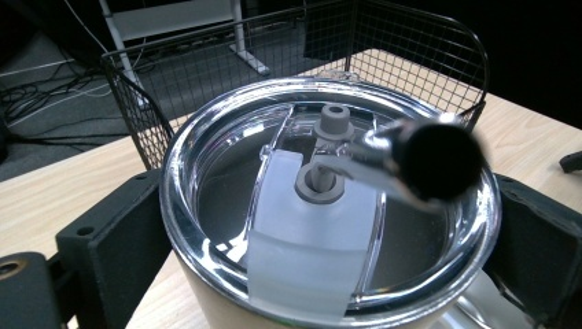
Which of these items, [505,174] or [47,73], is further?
[47,73]

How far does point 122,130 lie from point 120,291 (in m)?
1.662

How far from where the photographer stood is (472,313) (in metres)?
0.245

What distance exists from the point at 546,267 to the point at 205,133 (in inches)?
3.88

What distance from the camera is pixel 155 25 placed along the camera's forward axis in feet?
5.920

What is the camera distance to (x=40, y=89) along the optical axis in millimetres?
1802

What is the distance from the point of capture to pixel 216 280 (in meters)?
0.061

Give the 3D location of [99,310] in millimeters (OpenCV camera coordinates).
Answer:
(-40, 30, 61)

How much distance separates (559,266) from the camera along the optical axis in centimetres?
6.2

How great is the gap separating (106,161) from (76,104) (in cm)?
165.6

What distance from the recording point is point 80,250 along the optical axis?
5.8cm

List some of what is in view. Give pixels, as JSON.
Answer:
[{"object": "tumbler", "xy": [323, 206]}, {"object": "clear lid", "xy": [309, 232]}, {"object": "metal straw", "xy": [412, 155]}]

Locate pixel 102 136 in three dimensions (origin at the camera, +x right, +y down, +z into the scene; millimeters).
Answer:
(-936, -141, 1468)

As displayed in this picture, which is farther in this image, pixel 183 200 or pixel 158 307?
pixel 158 307

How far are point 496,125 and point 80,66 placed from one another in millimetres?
2377

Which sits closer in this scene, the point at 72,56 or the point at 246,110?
the point at 246,110

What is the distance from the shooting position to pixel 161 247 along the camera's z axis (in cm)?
8.2

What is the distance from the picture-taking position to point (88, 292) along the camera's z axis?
6.0 centimetres
